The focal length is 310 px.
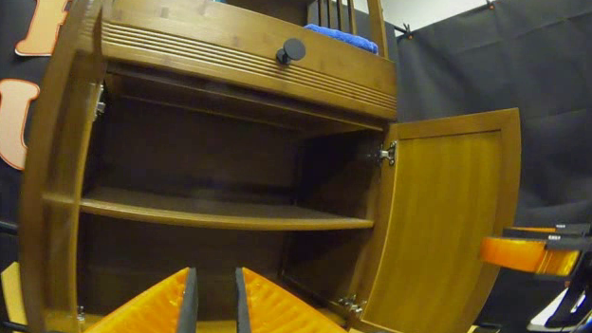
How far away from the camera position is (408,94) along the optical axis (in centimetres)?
72.2

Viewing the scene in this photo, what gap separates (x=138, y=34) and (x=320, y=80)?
0.146 m

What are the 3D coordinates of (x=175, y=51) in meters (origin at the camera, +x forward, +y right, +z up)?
(0.176, -0.078, 0.086)

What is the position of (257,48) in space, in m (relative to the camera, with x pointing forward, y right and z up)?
(0.206, -0.026, 0.098)

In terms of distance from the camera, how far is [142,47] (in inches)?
6.45

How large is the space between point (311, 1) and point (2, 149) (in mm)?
549

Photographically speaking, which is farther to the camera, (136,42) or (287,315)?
(136,42)

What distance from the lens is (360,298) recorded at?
0.981 ft

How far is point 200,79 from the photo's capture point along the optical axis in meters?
0.195

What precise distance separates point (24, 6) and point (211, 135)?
0.397m

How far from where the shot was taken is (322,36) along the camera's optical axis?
23.7 cm

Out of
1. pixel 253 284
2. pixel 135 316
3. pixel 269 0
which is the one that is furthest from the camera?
pixel 269 0

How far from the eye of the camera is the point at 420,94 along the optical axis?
2.314ft

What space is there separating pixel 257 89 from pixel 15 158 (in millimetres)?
380

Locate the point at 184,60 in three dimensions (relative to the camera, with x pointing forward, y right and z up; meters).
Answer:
(0.179, -0.072, 0.080)

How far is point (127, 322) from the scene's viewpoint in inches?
3.20

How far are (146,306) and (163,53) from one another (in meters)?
0.170

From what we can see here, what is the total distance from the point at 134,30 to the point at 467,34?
782mm

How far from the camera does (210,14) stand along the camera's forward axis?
185 mm

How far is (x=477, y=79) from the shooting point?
62.4 cm

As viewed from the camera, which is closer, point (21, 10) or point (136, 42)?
point (136, 42)

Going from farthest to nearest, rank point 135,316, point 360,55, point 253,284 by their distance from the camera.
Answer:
point 360,55
point 253,284
point 135,316
